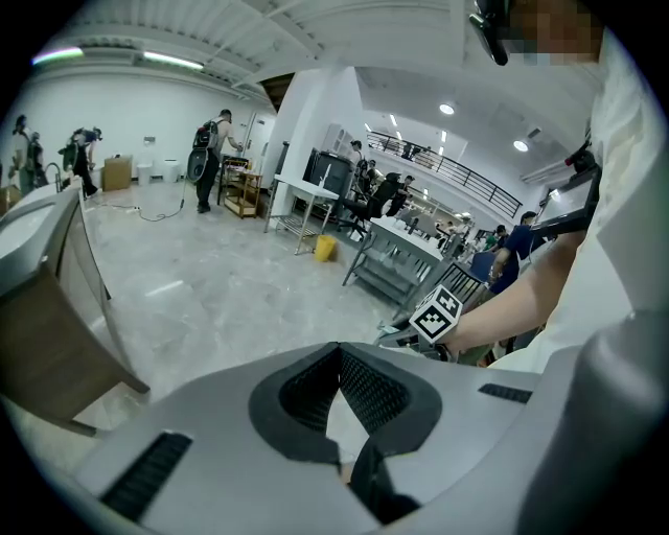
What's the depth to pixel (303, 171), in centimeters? 203.1 centimeters
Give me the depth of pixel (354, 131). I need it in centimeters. 347.7 centimeters
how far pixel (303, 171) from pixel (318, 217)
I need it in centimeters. 74.5 centimeters
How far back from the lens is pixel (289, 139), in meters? 2.170 meters
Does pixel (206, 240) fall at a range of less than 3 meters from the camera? yes
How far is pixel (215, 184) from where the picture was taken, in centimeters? 283.4 centimeters
